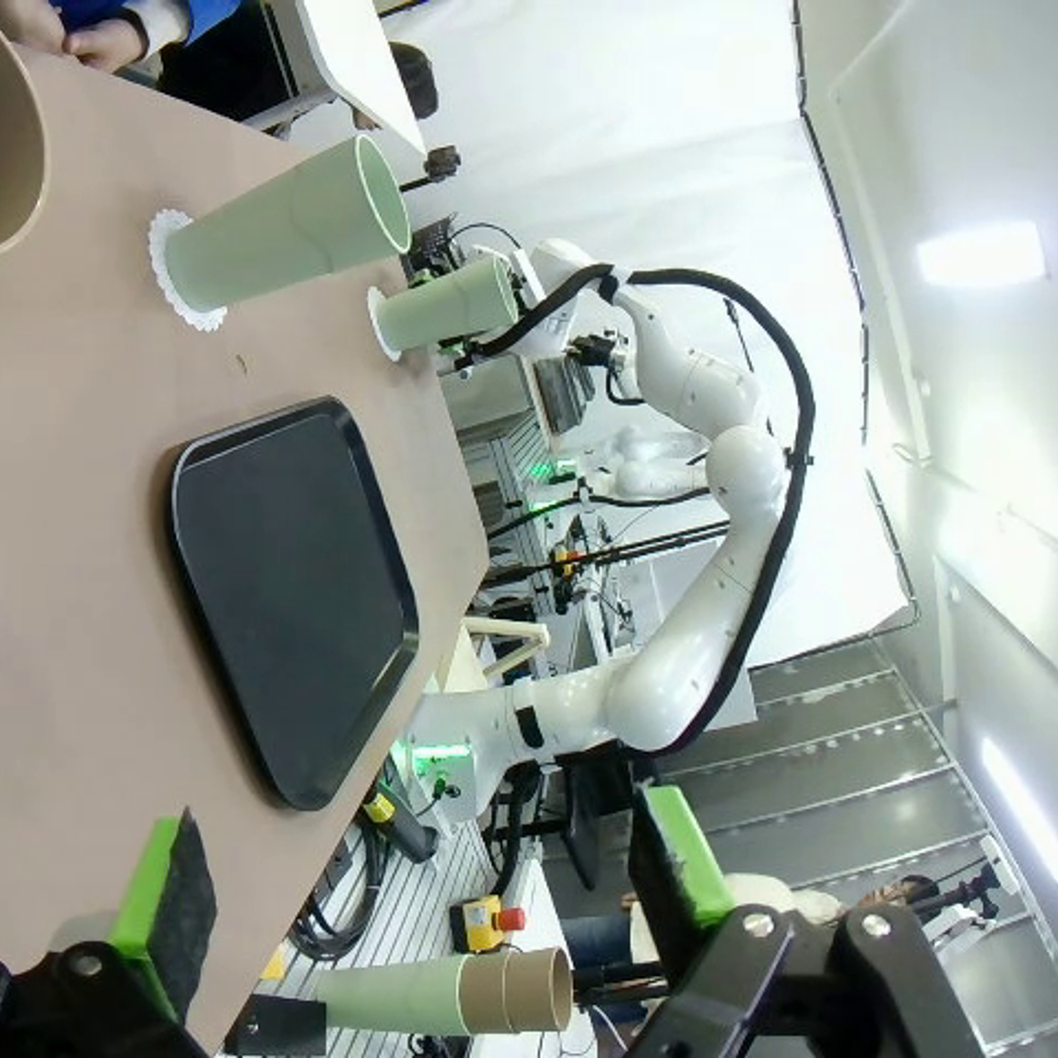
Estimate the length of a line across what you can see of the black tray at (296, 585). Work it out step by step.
Actual span ≈ 26.3 cm
Opposite edges: (243, 426), (356, 756)
Apparent span = √((356 − 243)² + (756 − 426)²) = 349 px
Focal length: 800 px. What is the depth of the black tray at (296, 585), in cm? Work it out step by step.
Depth = focal length × actual span ÷ apparent span = 800 × 26.3 ÷ 349 = 60.3 cm
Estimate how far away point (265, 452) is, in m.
0.597
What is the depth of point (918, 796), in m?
3.318
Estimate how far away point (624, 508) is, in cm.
235.4
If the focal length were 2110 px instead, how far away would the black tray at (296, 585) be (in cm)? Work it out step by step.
Depth = focal length × actual span ÷ apparent span = 2110 × 26.3 ÷ 349 = 159.0 cm
